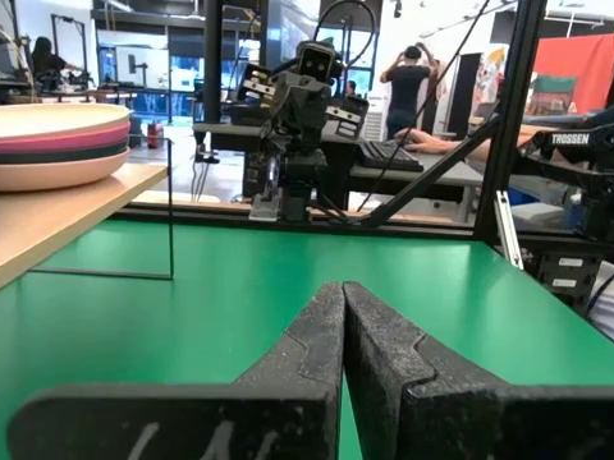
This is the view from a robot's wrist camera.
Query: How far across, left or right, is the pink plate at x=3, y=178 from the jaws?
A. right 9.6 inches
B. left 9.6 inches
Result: B. left 9.6 inches
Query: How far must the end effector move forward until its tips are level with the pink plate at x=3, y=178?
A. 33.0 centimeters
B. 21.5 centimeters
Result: B. 21.5 centimeters
